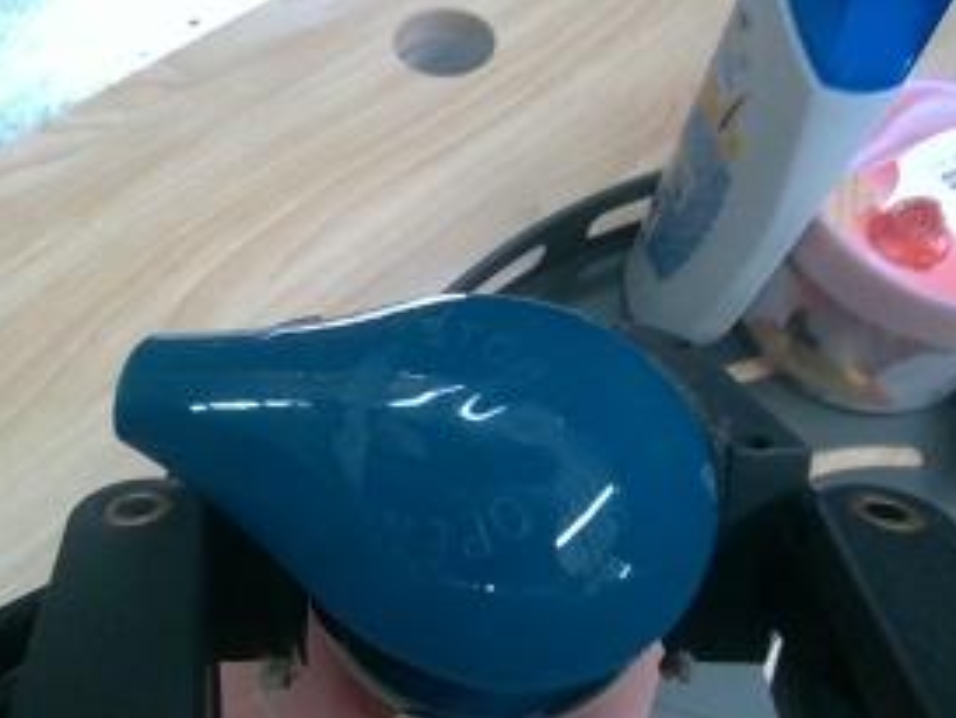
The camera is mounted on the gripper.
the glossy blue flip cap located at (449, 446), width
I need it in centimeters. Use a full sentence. The real-world width of the glossy blue flip cap located at (449, 446) is close to 4.6 cm.
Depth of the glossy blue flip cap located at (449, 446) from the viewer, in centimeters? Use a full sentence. In camera coordinates, the glossy blue flip cap located at (449, 446) has a depth of 6.9 cm.
